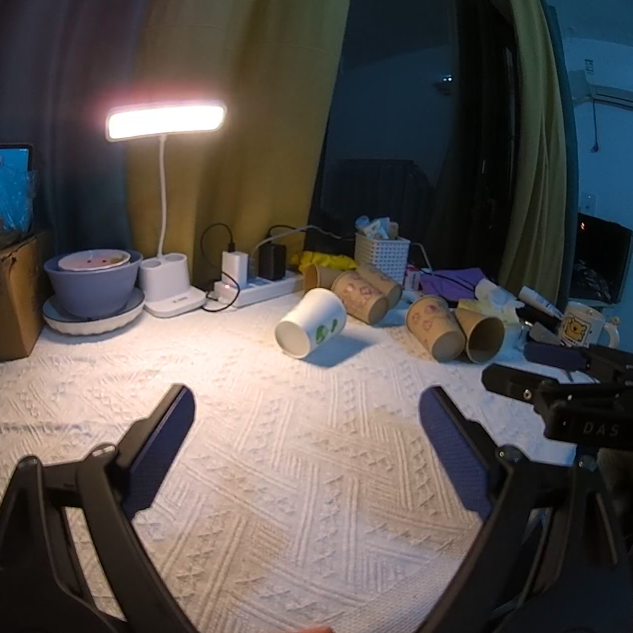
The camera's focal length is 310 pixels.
If this photo were mirrored horizontally, would the white desk lamp appear to the left or right of the power strip? Right.
Would pushing the white desk lamp to the left, as seen from the camera, move it toward the power strip? No.
To get the white plate seen at <105, 258> out of the picture by the shortest sideways route, do I slide it right or left? Left.
